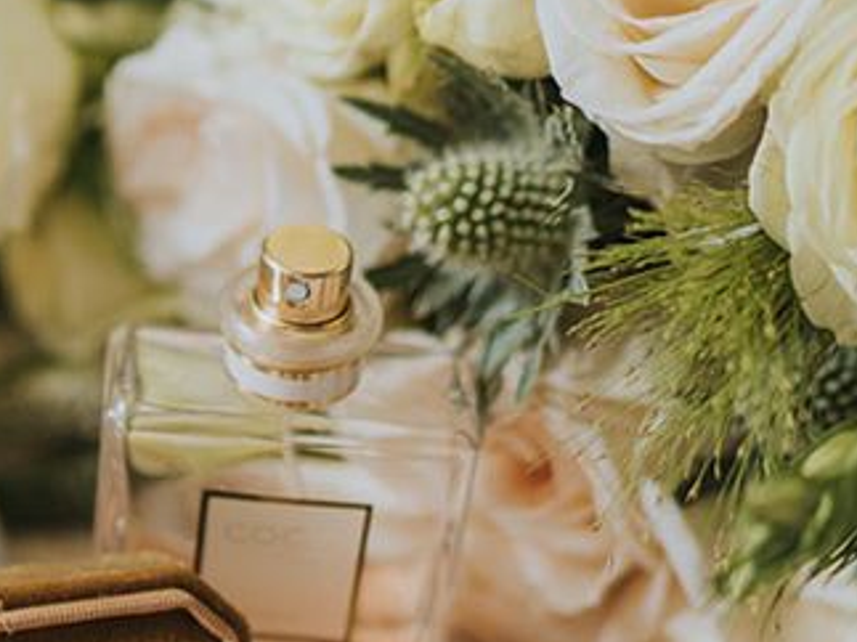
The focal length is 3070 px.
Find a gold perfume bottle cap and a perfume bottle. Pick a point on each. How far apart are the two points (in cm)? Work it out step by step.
Gold perfume bottle cap: pixel (301, 319), depth ≈ 50.6 cm
Perfume bottle: pixel (303, 486), depth ≈ 54.8 cm
Gap in the image plane ≈ 2.4 cm
Depth gap = 54.8 - 50.6 = 4.2 cm
Distance = sqrt(gap in the image plane^2 + depth gap^2) = sqrt(2.4^2 + 4.2^2) = 4.8 cm
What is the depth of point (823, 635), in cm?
54.1
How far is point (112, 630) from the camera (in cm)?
50.6
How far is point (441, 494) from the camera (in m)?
0.55
